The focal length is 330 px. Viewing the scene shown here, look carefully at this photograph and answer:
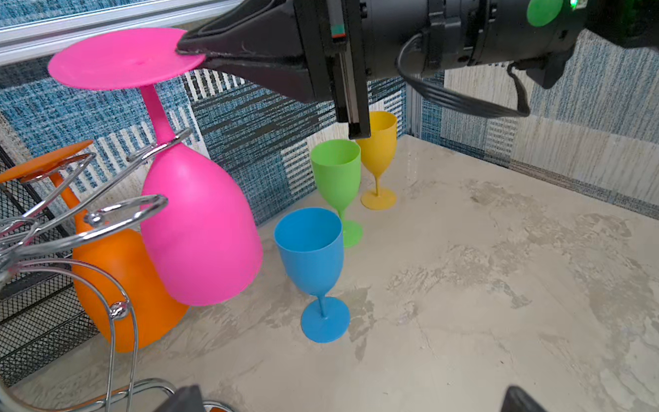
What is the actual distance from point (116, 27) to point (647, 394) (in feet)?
2.475

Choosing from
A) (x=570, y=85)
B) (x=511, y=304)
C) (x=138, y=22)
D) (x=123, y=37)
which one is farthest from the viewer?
(x=570, y=85)

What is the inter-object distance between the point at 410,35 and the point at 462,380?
0.396 m

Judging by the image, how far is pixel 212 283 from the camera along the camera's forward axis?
256 millimetres

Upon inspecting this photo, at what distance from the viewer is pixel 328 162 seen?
1.908 feet

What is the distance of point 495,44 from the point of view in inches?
6.18

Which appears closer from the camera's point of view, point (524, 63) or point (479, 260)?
point (524, 63)

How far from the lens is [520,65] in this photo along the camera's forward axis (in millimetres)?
174

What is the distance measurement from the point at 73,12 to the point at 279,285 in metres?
0.439

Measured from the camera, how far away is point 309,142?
75.6cm

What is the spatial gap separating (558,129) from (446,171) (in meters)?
0.239

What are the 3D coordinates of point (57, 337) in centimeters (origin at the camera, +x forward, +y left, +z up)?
(51.6, 40.4, -18.5)

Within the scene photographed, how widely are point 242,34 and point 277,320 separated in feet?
1.401

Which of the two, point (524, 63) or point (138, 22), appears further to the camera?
point (138, 22)

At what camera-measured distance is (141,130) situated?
1.751ft

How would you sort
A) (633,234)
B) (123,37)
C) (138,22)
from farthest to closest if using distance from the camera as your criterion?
1. (633,234)
2. (138,22)
3. (123,37)

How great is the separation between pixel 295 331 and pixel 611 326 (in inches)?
17.35

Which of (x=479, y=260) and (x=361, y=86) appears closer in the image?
(x=361, y=86)

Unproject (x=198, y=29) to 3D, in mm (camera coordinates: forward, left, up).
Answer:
(193, 73, 92)

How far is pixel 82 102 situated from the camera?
474 millimetres

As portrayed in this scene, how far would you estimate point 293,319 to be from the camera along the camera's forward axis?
51.1 cm

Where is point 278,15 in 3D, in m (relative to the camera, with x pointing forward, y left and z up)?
(0.152, 0.022, 0.079)

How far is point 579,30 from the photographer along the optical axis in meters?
0.151
